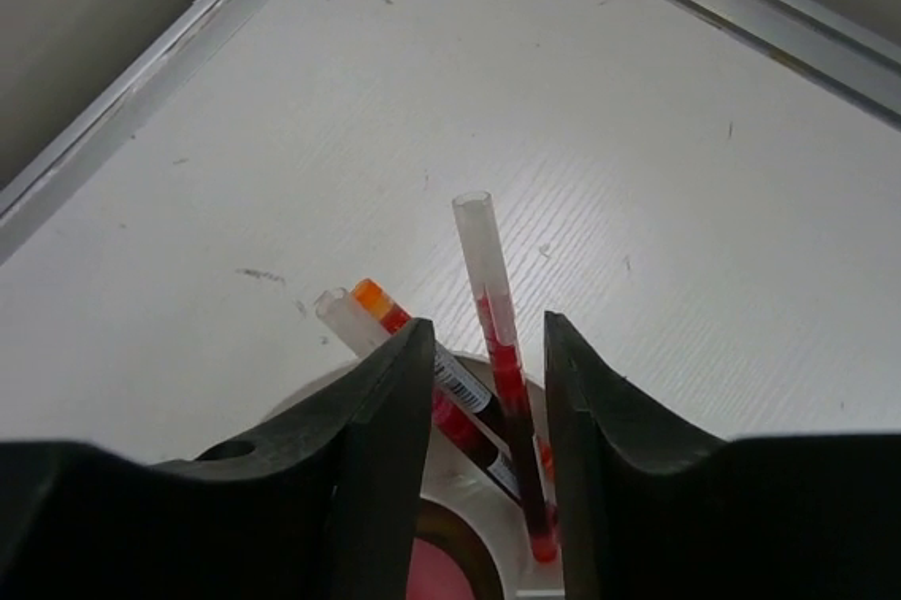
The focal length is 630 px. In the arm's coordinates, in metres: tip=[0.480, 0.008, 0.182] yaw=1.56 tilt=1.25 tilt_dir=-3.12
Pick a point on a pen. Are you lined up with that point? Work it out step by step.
Pen: pixel (533, 505)
Spot straight below the gripper: (509, 368)
Error right in the picture ≈ 0.005 m
Error up in the picture ≈ -0.040 m
Picture right, in the arm's axes = (cos(yaw), sin(yaw)) = (cos(1.56), sin(1.56)) = (0.011, 1.000)
Picture up, in the arm's axes = (-sin(yaw), cos(yaw)) = (-1.000, 0.011)
Move = error right × picture right + error up × picture up = 0.005 × (0.011, 1.000) + (-0.040) × (-1.000, 0.011) = (0.040, 0.005) m
New position = tip + move = (0.480, 0.008) + (0.040, 0.005) = (0.520, 0.013) m
Length of the move = √(0.040² + 0.005²) = 0.040 m
Lined up (within 0.02 m)? 0.040 ≥ 0.02, so no
